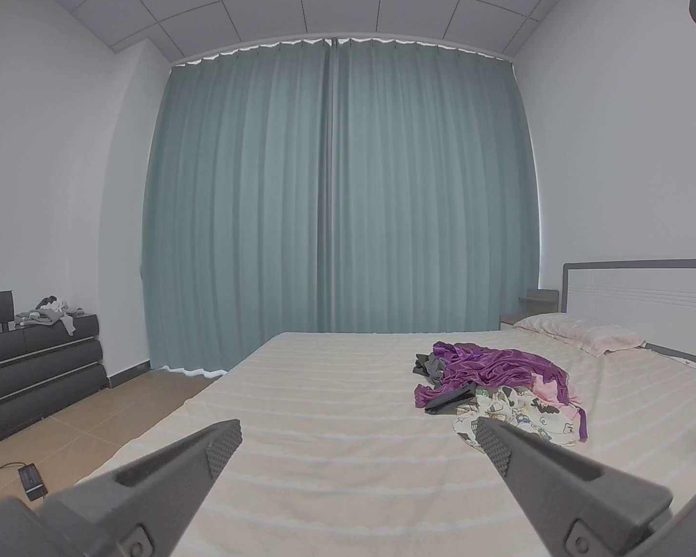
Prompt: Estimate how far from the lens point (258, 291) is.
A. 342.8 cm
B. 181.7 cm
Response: B. 181.7 cm

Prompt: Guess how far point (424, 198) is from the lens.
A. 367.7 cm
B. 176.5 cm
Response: B. 176.5 cm

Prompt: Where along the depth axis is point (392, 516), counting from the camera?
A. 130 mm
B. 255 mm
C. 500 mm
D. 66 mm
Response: B. 255 mm

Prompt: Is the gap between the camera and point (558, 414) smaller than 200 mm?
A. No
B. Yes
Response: A. No

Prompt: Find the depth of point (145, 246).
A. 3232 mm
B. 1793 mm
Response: B. 1793 mm

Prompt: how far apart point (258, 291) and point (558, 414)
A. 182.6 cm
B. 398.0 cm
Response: A. 182.6 cm

